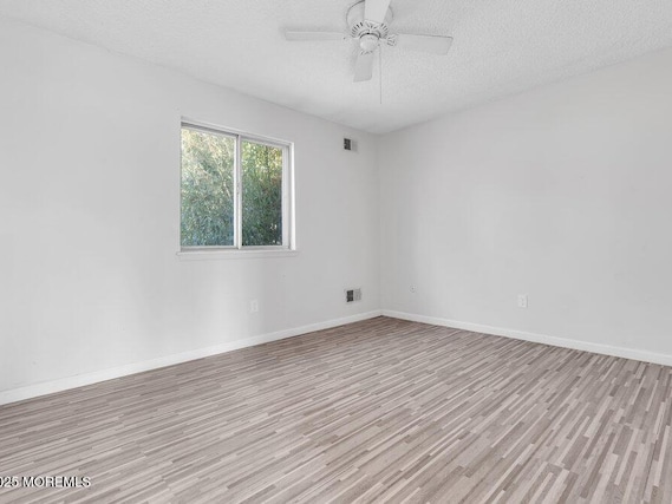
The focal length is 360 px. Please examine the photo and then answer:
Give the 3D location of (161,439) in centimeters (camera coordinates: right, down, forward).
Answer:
(-90, 97, 189)

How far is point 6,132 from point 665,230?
4811 mm

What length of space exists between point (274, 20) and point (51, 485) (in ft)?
9.23

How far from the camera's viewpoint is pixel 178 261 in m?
3.16

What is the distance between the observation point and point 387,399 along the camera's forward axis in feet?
7.49

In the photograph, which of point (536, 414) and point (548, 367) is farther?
point (548, 367)

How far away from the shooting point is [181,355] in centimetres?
315

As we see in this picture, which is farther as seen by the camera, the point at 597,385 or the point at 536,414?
the point at 597,385

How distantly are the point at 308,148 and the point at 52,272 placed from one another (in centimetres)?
266

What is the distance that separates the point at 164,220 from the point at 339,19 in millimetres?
2073

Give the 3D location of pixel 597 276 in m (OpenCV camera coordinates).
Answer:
(2.34, 0.22, 3.09)

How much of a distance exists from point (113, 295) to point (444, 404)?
8.30 feet

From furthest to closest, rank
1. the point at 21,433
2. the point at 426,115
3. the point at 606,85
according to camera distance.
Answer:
the point at 426,115 > the point at 606,85 > the point at 21,433

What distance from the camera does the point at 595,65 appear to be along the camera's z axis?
9.81ft

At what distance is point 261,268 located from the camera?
3.73 meters

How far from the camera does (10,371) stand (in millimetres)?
2421

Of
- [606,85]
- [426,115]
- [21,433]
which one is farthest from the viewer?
[426,115]

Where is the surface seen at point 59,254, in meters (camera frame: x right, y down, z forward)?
(-1.93, 0.02, 2.60)

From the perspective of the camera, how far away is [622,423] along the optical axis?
1.90 meters

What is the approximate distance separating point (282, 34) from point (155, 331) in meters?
2.52

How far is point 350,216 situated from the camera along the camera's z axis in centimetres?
463

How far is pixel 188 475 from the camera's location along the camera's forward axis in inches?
62.5

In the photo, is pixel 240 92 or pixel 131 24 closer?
pixel 131 24
